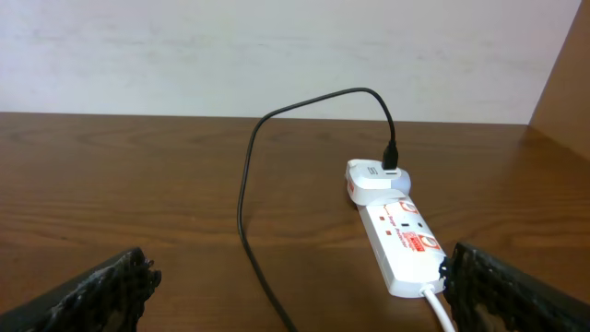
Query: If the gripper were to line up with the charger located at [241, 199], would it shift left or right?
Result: left
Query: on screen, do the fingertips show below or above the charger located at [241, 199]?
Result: below
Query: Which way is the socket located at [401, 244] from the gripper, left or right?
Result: right
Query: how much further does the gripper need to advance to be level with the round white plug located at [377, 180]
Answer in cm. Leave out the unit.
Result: 23.0
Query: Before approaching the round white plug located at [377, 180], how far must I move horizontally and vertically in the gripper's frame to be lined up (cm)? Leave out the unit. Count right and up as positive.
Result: [+9.5, -8.6]
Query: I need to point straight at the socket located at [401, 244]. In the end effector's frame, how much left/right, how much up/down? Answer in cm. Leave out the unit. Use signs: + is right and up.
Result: [+10.7, -12.4]
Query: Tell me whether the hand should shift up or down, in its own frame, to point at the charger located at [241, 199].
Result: down
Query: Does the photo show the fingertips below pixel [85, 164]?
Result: yes
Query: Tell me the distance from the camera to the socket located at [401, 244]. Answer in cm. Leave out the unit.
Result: 29.6
